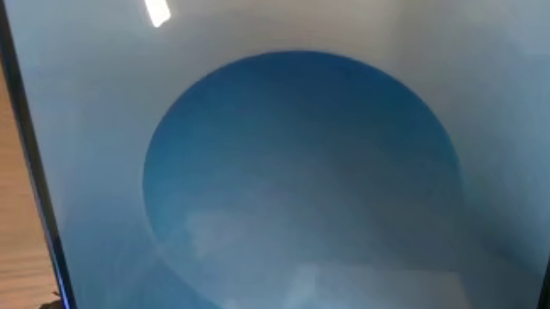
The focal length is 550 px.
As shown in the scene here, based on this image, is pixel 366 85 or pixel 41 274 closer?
pixel 366 85

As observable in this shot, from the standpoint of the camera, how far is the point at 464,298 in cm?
8.0

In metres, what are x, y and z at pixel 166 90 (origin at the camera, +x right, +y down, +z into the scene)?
(-0.014, -0.008, 0.071)

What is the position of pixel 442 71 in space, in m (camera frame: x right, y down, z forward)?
(0.021, -0.010, 0.066)

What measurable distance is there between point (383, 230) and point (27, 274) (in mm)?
247

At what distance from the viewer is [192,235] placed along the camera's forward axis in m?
0.080

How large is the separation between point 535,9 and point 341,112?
0.026 metres

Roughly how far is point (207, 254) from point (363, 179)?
0.025m

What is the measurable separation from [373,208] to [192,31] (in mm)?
34

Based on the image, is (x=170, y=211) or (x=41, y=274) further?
(x=41, y=274)

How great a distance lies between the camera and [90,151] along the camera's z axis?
75 mm

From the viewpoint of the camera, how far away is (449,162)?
72 mm

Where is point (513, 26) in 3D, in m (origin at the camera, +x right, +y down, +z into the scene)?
(0.028, -0.015, 0.063)

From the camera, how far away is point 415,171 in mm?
72

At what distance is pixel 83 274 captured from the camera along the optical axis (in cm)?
8.3

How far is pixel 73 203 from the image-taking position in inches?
3.10

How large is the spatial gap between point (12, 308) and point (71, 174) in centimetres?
24.0

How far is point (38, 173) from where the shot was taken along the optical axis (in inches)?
3.05

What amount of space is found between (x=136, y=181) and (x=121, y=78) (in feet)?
0.048

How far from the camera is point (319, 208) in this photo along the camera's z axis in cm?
7.6

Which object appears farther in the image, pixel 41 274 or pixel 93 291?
pixel 41 274
